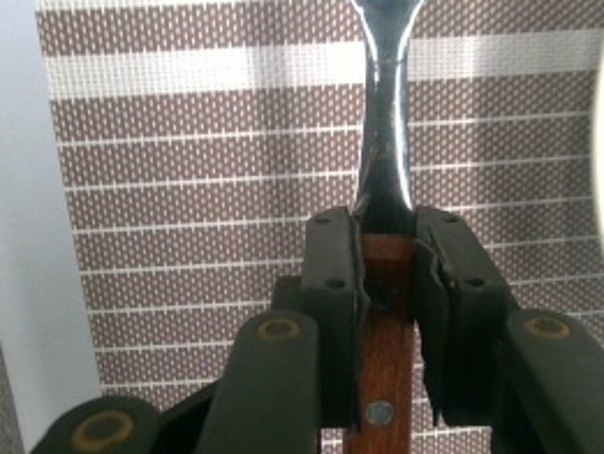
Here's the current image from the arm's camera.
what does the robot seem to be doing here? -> it seems to be picking up or setting down a utensil with a wooden handle.
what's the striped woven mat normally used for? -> it's normally laid on a table under plates and cutlery to protect the surface.
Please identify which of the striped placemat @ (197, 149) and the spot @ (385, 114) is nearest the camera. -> When the striped placemat @ (197, 149) and the spot @ (385, 114) are compared by distance to the camera, the closer is the spot @ (385, 114).
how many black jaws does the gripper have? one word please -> two
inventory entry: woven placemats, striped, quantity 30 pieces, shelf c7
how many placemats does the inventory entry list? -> the entry lists 30 pieces.
